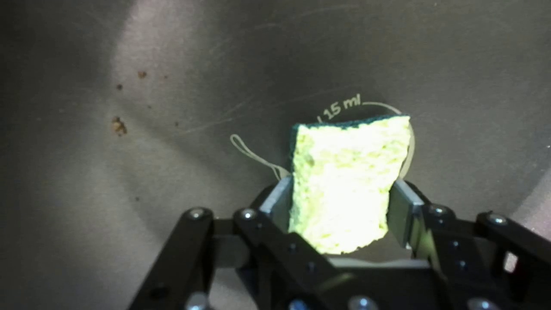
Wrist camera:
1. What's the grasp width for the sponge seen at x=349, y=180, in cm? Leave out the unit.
4.6
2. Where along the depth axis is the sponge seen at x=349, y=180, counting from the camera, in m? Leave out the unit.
0.141
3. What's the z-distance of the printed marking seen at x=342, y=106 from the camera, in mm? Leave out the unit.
147
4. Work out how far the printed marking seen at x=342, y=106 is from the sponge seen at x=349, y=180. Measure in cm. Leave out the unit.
3.5
